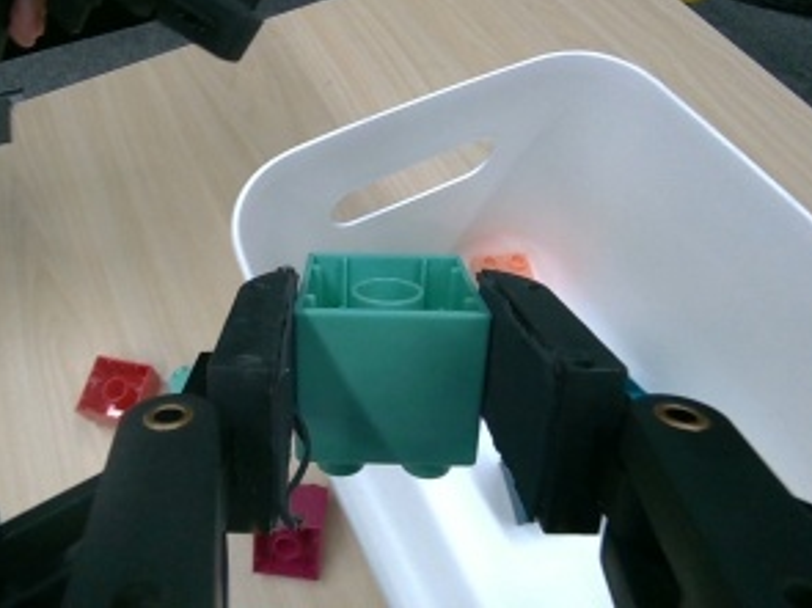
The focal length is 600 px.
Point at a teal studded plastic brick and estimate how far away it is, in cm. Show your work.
Position in the image: (386, 361)
Edges: (392, 254), (392, 463)
Size in pixels = 463 - 254 = 209 px
Physical size ≈ 3.3 cm
Distance = focal length × physical size / size in pixels = 600 × 3.3 / 209 = 9.5 cm
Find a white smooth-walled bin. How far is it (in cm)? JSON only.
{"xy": [717, 265], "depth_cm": 24.3}
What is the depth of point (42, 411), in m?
0.33
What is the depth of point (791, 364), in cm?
22.9
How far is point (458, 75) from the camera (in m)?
0.45
